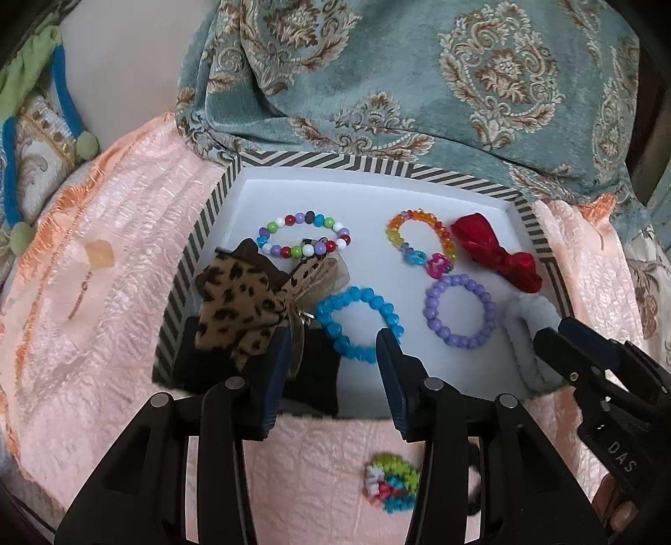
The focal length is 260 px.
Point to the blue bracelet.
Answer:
(359, 325)

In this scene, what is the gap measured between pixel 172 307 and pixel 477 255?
0.243 meters

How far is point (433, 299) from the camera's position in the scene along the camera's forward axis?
191 millimetres

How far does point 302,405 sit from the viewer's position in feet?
0.415

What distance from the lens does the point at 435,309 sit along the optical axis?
188 mm

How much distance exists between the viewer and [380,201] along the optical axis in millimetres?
253

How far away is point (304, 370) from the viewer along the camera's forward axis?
0.448 ft

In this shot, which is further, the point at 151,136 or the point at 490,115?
the point at 151,136

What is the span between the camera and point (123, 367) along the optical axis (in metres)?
0.139

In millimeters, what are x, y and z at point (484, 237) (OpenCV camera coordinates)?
(141, -34, 209)

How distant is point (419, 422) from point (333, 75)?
1.221 feet

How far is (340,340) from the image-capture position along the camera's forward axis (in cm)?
15.3

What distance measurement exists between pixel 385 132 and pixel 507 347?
280mm

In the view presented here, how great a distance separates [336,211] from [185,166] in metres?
0.216

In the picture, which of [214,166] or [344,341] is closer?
[344,341]

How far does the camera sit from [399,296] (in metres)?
0.198

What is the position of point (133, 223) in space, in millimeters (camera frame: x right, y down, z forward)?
(-229, -60, 231)

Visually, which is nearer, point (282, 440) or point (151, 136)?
point (282, 440)
